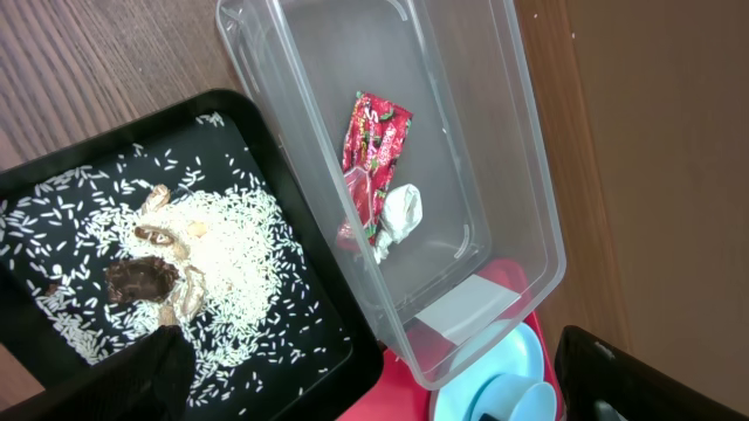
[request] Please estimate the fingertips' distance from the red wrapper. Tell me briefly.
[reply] Roughly 26.5 centimetres.
